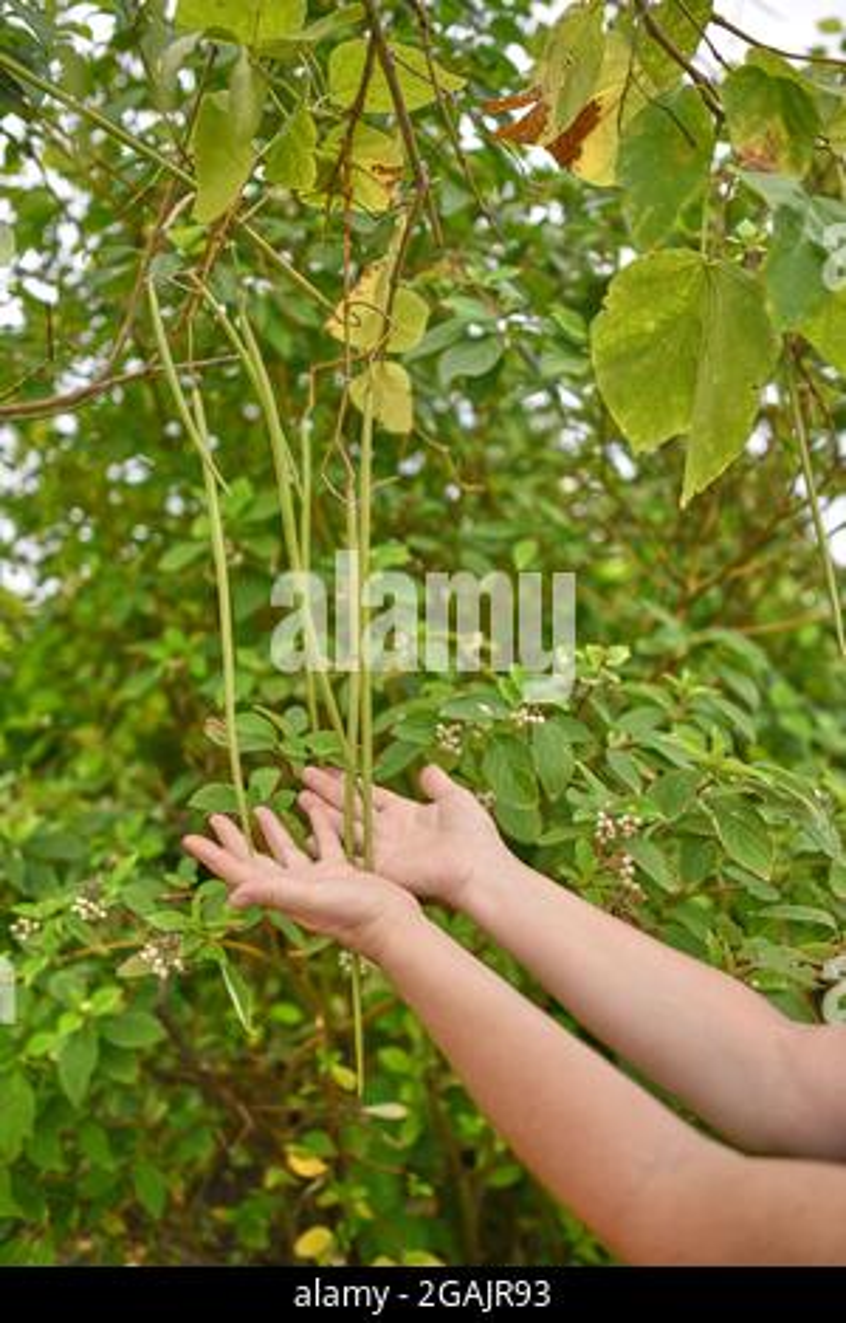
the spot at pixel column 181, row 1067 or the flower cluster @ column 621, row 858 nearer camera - The flower cluster @ column 621, row 858.
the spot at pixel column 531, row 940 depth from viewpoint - 1.42 meters.
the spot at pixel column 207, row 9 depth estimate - 1.24 meters.
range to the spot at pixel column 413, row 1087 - 2.31 meters.
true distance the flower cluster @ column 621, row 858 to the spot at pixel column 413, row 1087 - 0.71 meters.
